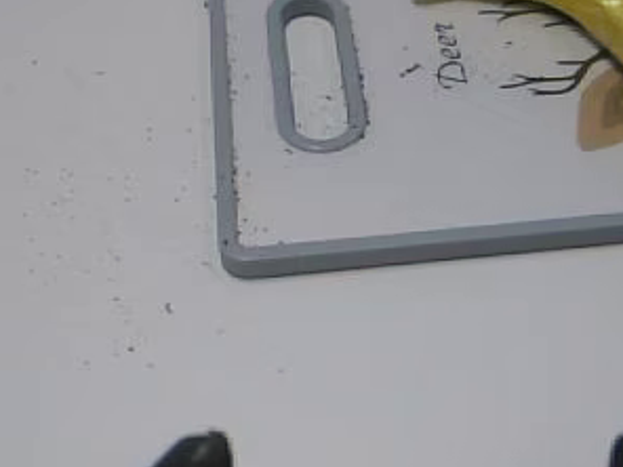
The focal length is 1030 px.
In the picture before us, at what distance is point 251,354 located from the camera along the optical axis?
1.298 feet

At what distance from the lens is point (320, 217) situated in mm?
429

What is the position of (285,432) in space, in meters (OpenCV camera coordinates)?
(-0.009, 0.072, 0.374)

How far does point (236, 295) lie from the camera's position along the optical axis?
41.5cm

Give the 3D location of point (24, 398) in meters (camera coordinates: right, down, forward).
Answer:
(-0.105, 0.061, 0.391)

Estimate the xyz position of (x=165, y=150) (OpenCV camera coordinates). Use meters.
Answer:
(-0.065, -0.037, 0.467)

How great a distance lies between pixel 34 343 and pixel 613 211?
236mm

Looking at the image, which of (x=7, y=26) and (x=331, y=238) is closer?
(x=331, y=238)

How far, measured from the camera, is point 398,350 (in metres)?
0.392

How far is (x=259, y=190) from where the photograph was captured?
442mm

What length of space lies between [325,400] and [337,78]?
0.560 ft

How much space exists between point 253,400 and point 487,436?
0.087 m

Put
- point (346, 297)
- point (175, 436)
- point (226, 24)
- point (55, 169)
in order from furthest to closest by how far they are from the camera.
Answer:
1. point (226, 24)
2. point (55, 169)
3. point (346, 297)
4. point (175, 436)

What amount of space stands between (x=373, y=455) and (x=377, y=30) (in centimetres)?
22.6

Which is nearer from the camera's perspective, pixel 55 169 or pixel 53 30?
pixel 55 169

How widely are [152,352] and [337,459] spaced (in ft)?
0.279

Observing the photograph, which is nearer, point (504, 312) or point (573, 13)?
point (504, 312)

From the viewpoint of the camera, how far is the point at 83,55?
51.1 centimetres

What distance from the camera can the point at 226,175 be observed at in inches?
17.67

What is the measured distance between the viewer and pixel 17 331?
16.16 inches

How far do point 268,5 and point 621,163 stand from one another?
195mm

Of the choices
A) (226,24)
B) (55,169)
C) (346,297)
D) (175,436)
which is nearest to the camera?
(175,436)

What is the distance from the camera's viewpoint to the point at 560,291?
40.5 cm
